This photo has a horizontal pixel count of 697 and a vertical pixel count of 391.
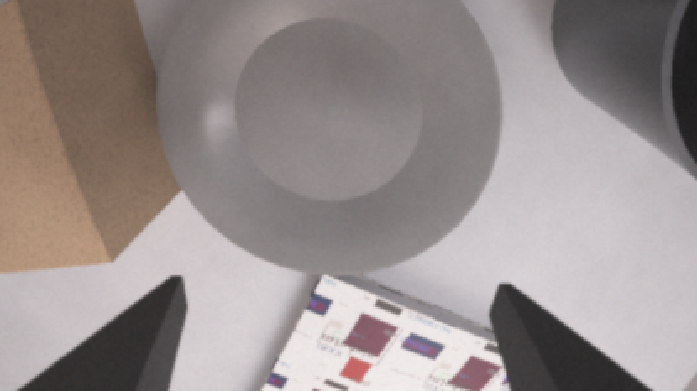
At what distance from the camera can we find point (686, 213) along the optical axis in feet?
0.70

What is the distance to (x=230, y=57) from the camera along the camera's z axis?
19.7 centimetres

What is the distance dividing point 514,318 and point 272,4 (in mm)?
148

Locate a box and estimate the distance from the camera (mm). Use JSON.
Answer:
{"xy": [44, 130], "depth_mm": 140}

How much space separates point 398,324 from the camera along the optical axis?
0.24m

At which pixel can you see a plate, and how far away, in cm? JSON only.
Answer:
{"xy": [330, 106], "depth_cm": 20.6}

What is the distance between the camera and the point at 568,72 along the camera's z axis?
18.3 cm

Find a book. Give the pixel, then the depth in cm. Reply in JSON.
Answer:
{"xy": [372, 373], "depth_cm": 25.6}

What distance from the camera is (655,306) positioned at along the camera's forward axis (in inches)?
9.32

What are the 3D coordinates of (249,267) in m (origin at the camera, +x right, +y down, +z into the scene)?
(-0.052, 0.038, 0.250)

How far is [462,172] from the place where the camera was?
20.2cm

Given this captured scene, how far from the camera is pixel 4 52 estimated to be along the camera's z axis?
0.424ft

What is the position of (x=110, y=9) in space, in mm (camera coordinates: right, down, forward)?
(-99, -79, 176)

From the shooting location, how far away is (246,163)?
0.720 feet
